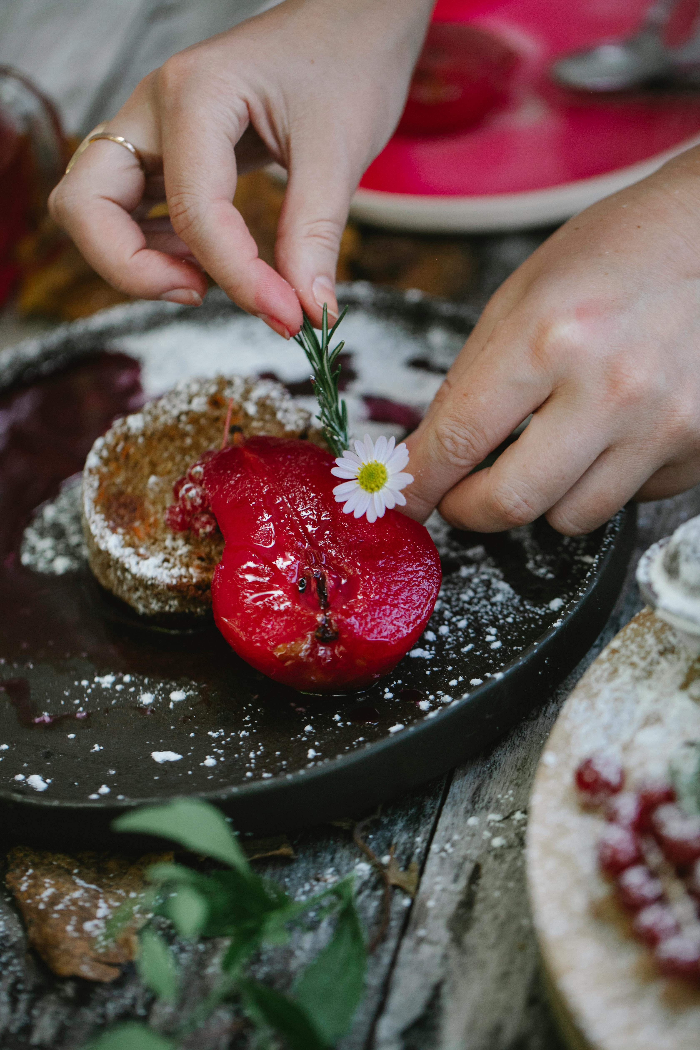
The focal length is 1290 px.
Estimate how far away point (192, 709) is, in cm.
35.9
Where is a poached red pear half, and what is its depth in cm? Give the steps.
Position in the image: (313, 569)
Opposite edges: (223, 449), (388, 670)
Size in the image = √((388 - 223)² + (670 - 449)²) = 276 px
Physical size ≈ 7.5 cm
Distance = focal length · physical size / size in the image = 1290 · 7.5 / 276 = 35.1 cm
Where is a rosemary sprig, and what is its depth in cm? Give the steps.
Position in the image: (326, 379)
Opposite edges: (323, 304), (339, 455)
Size in the image = √((339 - 323)² + (455 - 304)²) = 152 px
Physical size ≈ 4.4 cm
Distance = focal length · physical size / size in the image = 1290 · 4.4 / 152 = 37.3 cm
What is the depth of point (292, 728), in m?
0.345
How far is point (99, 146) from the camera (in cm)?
39.1
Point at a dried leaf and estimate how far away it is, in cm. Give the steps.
Position in the image: (78, 907)
Opposite edges: (13, 848), (132, 958)
Size in the image = √((132 - 13)² + (958 - 848)²) = 162 px
Physical size ≈ 4.2 cm
Distance = focal length · physical size / size in the image = 1290 · 4.2 / 162 = 33.4 cm
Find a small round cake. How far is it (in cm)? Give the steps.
Position in the image: (151, 481)
Opposite edges: (111, 590), (235, 376)
Size in the image = √((235 - 111)² + (590 - 376)²) = 247 px
Physical size ≈ 7.8 cm
Distance = focal length · physical size / size in the image = 1290 · 7.8 / 247 = 40.7 cm
